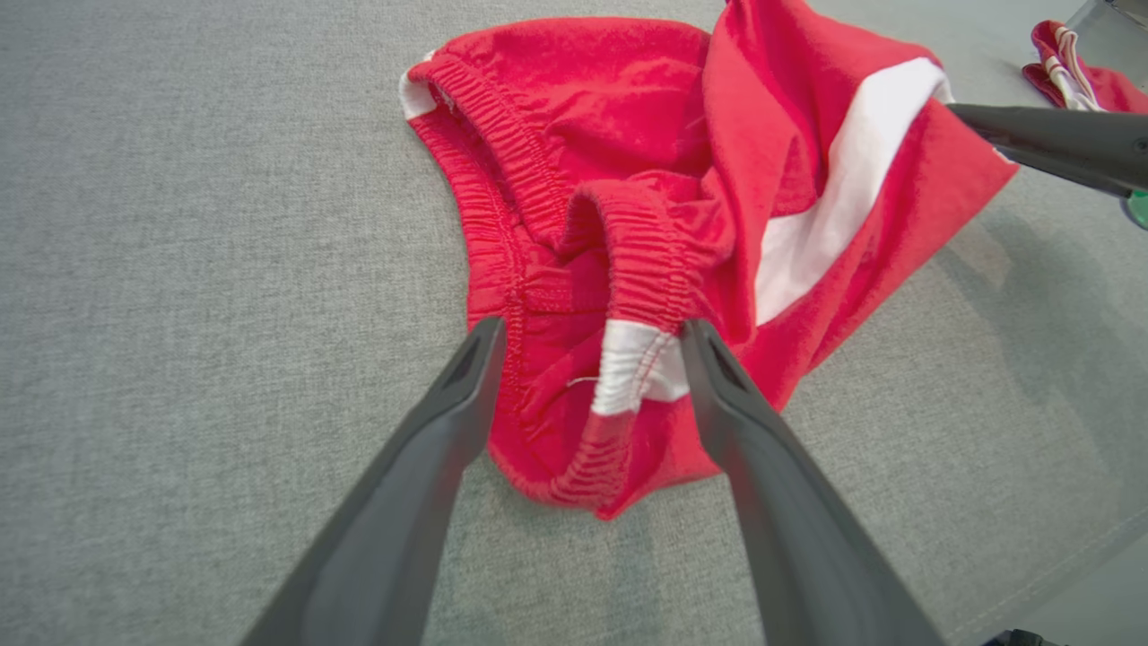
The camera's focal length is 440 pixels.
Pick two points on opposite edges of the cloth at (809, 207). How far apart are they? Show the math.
Actual size ≈ 18.4 cm
Opposite edges: (468, 294), (1006, 158)
Apparent size = √((1006 − 468)² + (294 − 158)²) = 555 px
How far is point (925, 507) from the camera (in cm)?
15.6
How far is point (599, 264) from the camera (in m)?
0.143
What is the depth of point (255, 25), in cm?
20.5
